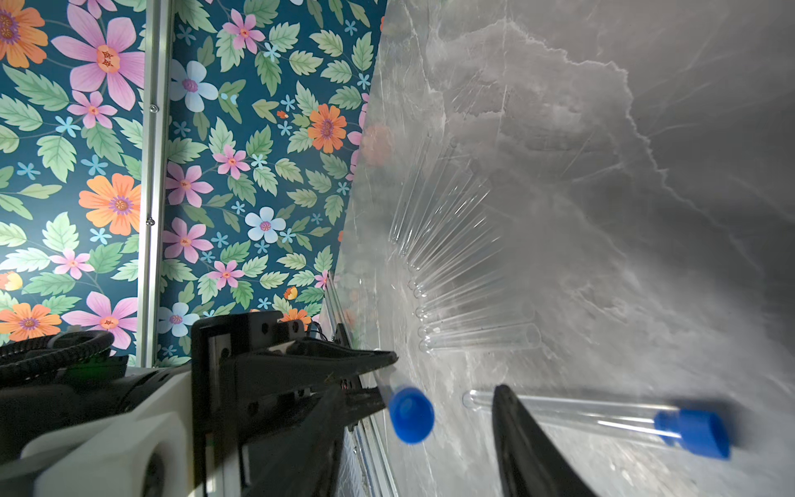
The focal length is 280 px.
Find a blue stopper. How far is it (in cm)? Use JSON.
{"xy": [699, 427], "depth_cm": 10.9}
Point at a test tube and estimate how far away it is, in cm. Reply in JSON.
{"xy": [661, 425], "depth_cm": 12.2}
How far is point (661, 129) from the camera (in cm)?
14.1
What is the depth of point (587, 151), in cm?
17.3
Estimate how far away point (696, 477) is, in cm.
11.7
